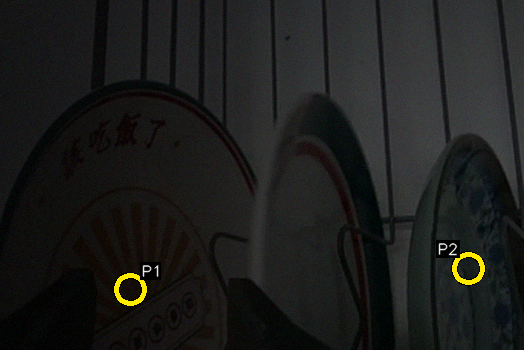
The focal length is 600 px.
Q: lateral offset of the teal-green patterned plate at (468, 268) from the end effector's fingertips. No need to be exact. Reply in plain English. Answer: Taken left-right from the claw, the teal-green patterned plate at (468, 268) is located 131 millimetres to the right.
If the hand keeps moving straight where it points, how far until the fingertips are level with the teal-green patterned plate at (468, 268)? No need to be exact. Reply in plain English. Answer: Looking down the gripper's axis, the fingertips are behind the teal-green patterned plate at (468, 268) by 68 millimetres.
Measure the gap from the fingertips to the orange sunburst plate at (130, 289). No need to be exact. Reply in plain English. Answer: The orange sunburst plate at (130, 289) is located 106 millimetres from the end effector's fingertips.
